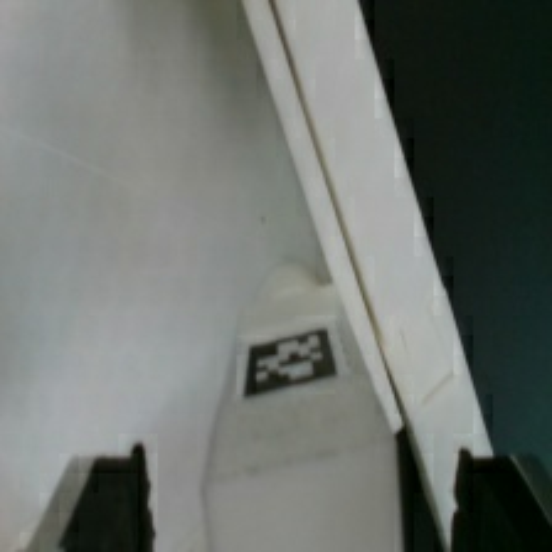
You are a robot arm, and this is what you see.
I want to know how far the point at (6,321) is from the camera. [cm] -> It's about 15.0 centimeters away.
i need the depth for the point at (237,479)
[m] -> About 0.067 meters from the camera.
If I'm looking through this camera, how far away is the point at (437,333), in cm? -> The camera is 12.0 centimeters from the point at (437,333).
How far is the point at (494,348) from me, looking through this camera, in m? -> The depth is 0.150 meters.
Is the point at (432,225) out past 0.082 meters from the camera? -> yes
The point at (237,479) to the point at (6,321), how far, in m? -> The distance is about 0.129 meters.
